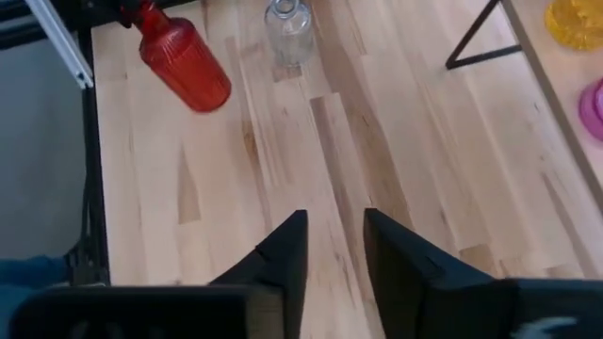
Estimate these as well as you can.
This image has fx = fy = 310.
[INFO] L/R of the red vase near (176, 55) w.r.t. gripper: left
[INFO] shift to point the gripper at the yellow vase near (575, 15): 21.4 centimetres right, 8.7 centimetres up
[INFO] EE-frame delta to the pink vase near (587, 102): 22.5 centimetres right, 1.9 centimetres up, 16.3 centimetres forward
[INFO] jaw tips to the yellow vase near (575, 15) forward along the approach axis: 18.9 centimetres
